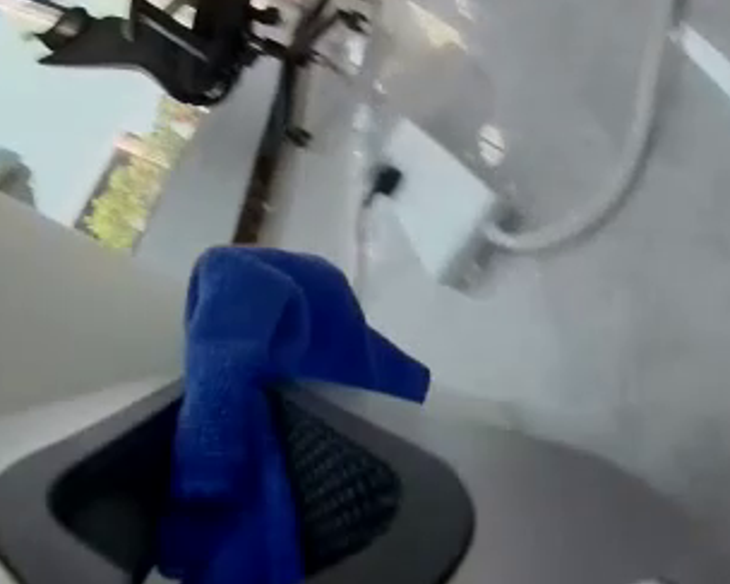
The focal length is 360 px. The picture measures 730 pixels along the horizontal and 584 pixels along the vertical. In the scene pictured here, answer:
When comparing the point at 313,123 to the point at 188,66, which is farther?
the point at 313,123

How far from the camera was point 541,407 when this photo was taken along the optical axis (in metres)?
0.254

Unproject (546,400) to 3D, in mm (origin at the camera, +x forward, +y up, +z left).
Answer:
(253, -73, -122)

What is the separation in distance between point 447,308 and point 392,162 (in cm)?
20.8

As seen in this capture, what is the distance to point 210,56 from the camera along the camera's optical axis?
77.1 centimetres

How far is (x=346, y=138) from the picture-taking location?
76.7cm

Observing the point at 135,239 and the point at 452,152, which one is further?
the point at 135,239

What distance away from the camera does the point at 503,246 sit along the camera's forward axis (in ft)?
1.046

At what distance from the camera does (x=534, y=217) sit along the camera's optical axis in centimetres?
30.1

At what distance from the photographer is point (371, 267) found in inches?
20.34

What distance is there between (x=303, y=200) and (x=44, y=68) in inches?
72.21

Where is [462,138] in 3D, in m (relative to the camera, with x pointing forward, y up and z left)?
(0.410, 0.170, -0.120)

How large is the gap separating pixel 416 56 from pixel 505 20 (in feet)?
0.736

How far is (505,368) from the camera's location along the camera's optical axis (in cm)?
28.9

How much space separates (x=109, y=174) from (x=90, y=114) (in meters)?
0.426

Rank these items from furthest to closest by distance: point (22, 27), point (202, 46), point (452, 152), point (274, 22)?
1. point (22, 27)
2. point (274, 22)
3. point (202, 46)
4. point (452, 152)

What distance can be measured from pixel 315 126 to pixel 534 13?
2.806 feet

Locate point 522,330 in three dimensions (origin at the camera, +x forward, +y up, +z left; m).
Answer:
(0.285, -0.031, -0.117)

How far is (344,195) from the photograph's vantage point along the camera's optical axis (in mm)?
692

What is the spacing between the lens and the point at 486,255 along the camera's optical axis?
1.079ft

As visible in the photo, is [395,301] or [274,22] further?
[274,22]

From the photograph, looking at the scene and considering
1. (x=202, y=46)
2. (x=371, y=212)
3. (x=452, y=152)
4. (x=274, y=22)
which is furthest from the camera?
(x=274, y=22)

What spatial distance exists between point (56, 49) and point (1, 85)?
2.912 ft
